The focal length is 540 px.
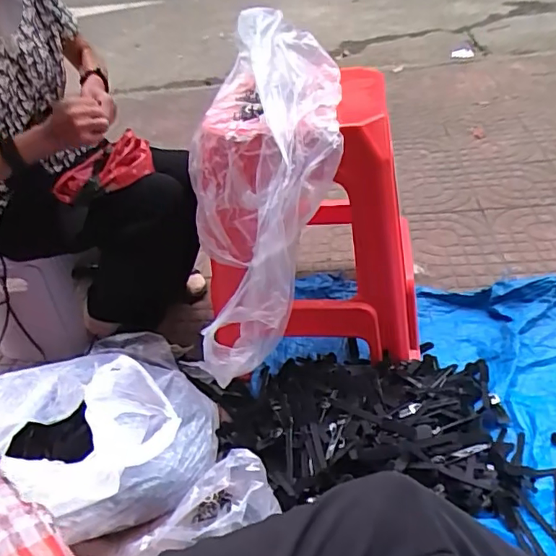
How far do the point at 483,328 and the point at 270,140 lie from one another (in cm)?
63.2

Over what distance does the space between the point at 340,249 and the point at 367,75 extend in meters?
0.499

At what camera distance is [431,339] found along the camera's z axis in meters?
1.127

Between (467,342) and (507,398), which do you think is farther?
(467,342)

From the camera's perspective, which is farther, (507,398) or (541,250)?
(541,250)

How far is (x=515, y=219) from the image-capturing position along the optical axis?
4.806 feet

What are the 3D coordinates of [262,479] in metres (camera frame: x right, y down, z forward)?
(-0.021, 0.268, 0.715)

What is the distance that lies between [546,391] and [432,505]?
0.585 metres

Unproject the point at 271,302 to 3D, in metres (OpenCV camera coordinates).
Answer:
(-0.011, 0.039, 0.858)

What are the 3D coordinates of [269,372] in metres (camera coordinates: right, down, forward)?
(-0.017, 0.191, 1.079)

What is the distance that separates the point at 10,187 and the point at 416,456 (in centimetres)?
82.6

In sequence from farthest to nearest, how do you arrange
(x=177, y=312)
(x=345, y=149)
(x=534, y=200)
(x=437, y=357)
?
(x=534, y=200) → (x=177, y=312) → (x=437, y=357) → (x=345, y=149)

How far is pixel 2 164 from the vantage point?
845 mm

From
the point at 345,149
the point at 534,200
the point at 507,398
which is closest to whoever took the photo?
the point at 345,149

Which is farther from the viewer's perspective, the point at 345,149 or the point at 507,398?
the point at 507,398

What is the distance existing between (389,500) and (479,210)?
1198 millimetres

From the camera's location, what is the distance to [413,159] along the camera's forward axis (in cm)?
185.6

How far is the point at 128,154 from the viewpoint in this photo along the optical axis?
1.009 m

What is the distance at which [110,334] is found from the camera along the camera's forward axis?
1.151 m

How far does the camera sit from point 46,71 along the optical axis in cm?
104.5

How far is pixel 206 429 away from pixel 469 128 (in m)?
1.598

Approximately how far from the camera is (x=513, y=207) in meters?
1.521

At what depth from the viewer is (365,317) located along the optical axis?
3.173 ft
